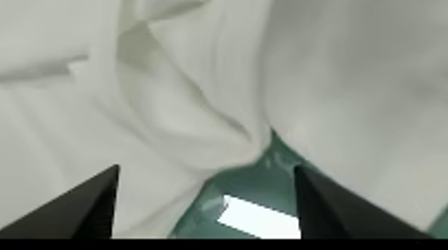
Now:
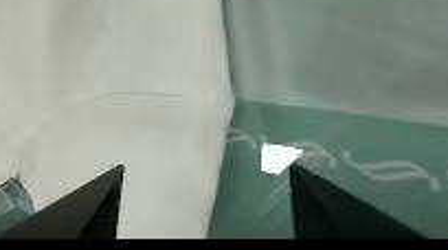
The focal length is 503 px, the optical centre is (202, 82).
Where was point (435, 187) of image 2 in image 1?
out of view
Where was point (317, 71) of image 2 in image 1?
out of view
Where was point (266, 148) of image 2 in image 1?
out of view
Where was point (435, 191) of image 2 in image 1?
out of view
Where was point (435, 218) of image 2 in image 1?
out of view
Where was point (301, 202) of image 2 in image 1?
on the gripper
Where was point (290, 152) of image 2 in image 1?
out of view
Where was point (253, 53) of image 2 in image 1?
out of view
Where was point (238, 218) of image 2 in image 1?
out of view
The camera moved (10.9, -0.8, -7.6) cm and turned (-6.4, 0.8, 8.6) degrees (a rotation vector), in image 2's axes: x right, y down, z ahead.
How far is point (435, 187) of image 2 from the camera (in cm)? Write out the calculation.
Same point in image 1: out of view, so can't triangulate
Depth by eye ≈ 15.3 cm
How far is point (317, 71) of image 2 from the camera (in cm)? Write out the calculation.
Same point in image 1: out of view, so can't triangulate
Depth by eye ≈ 16.5 cm
